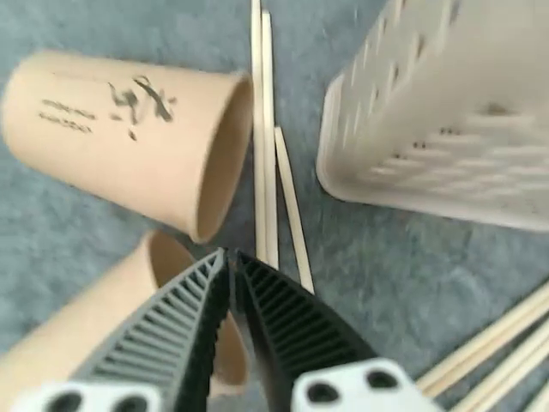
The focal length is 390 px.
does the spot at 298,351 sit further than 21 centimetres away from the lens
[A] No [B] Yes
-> [A] No
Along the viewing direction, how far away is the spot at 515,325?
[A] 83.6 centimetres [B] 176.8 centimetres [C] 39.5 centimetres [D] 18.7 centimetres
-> [D] 18.7 centimetres
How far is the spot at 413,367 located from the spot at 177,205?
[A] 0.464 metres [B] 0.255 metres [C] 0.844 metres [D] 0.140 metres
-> [D] 0.140 metres
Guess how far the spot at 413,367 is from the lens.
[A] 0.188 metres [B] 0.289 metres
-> [A] 0.188 metres
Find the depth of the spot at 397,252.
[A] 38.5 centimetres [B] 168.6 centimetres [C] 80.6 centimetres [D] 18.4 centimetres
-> [D] 18.4 centimetres
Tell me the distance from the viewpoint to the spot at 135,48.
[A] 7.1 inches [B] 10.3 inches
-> [A] 7.1 inches
